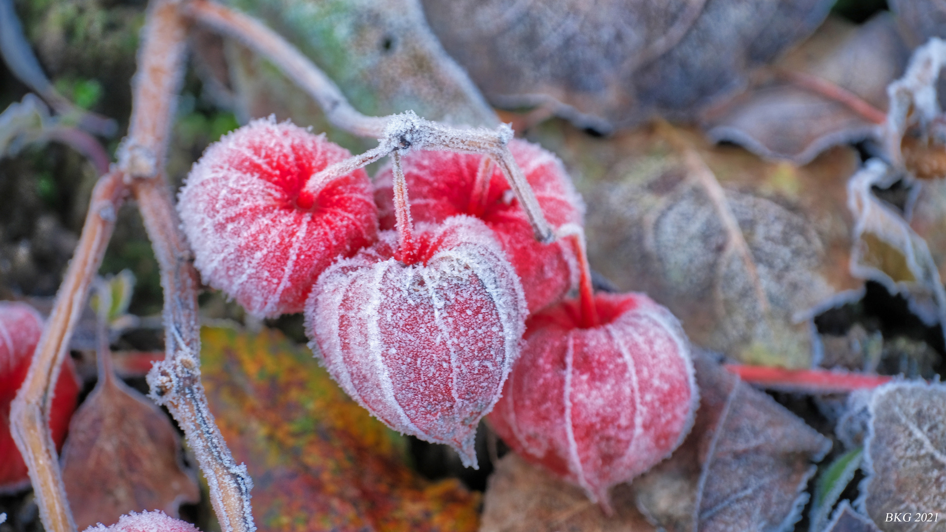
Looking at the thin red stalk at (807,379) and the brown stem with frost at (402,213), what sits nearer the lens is the brown stem with frost.
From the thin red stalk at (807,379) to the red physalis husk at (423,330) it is 11.0 cm.
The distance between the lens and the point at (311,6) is 27.9 cm.
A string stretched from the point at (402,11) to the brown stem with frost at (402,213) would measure 10.7 cm.
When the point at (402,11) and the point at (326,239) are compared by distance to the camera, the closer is the point at (326,239).
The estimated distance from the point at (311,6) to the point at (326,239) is 10.9 cm.
